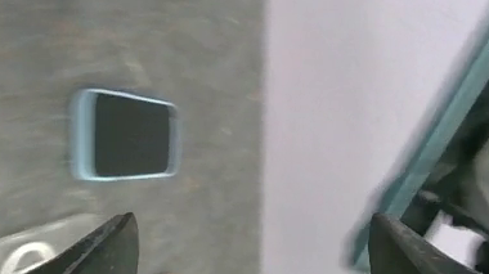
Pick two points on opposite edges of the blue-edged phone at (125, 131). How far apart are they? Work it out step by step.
Actual size: about 8.1 cm
Endpoints: (125, 91), (125, 179)
Apparent size = 179 - 91 = 88 px
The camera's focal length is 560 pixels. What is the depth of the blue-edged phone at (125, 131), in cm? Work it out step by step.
Distance from the camera = focal length * actual size / apparent size = 560 * 8.1 / 88 = 51.5 cm
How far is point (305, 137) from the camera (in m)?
0.896
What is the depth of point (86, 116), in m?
0.463
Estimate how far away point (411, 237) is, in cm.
12.1
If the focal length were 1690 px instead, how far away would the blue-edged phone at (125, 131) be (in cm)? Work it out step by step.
Distance from the camera = focal length * actual size / apparent size = 1690 * 8.1 / 88 = 155.6 cm
